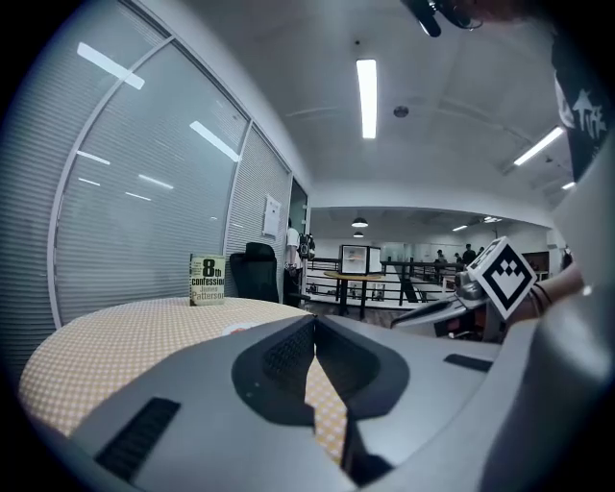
From the viewpoint, the spot at x=307, y=231 is farther than the spot at x=374, y=260 by approximately 0.77 m.
The camera is separated from the spot at x=293, y=175 by 2.23 m.
Of the two, the spot at x=376, y=158 and the spot at x=239, y=191, the farther is the spot at x=376, y=158.
Along the camera's viewing axis, the spot at x=204, y=305 is 0.59 m out.
From the look of it, the spot at x=358, y=305 is 2.80 m from the camera.
The 3D distance between the spot at x=293, y=175 and the spot at x=239, y=191 comes to 1.27 m.
